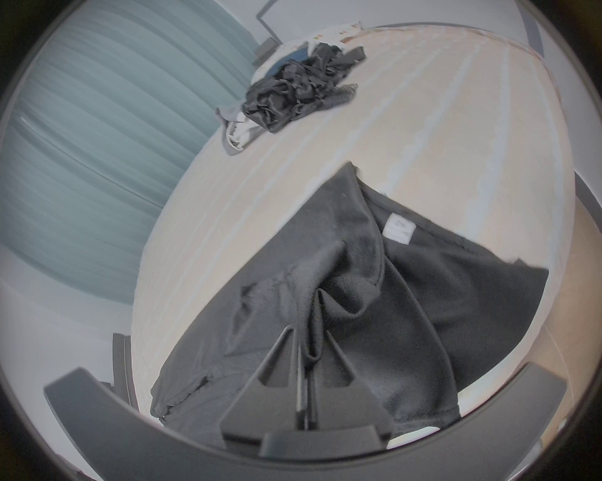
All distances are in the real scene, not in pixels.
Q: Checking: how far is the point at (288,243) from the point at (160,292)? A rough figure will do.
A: 50 cm.
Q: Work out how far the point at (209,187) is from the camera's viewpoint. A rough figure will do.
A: 41 cm.
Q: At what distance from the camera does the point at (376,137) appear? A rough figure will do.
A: 16 cm.
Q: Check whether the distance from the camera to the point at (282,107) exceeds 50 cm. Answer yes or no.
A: No.
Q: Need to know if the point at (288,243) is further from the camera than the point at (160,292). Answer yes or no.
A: No.
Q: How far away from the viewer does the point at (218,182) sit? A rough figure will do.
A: 38 cm.
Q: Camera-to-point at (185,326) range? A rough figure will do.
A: 24 cm.
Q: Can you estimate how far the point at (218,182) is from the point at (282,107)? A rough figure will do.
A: 24 cm.
